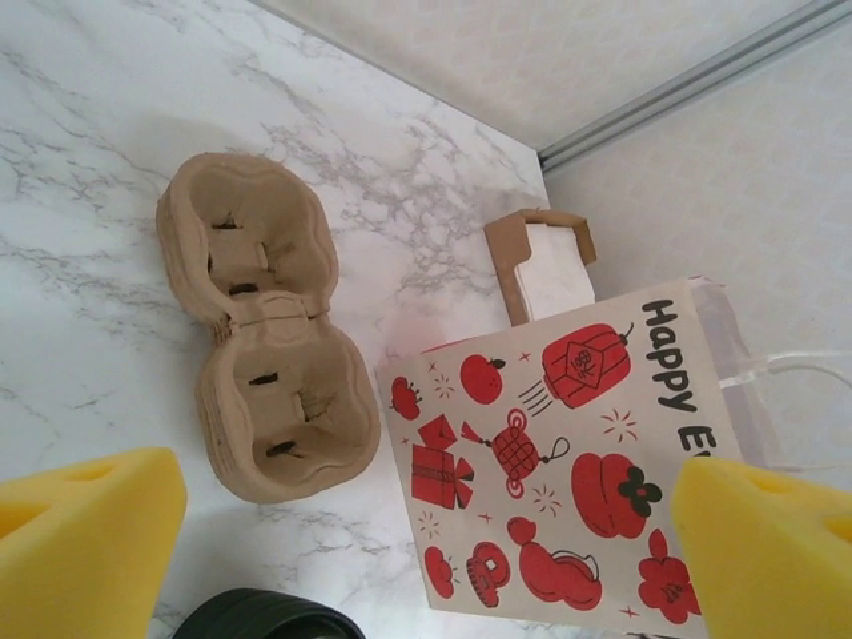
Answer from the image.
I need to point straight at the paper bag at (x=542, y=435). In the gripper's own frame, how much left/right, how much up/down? right by 3.0 inches, down by 6.9 inches
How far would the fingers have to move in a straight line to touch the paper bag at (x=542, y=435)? 11.0 inches
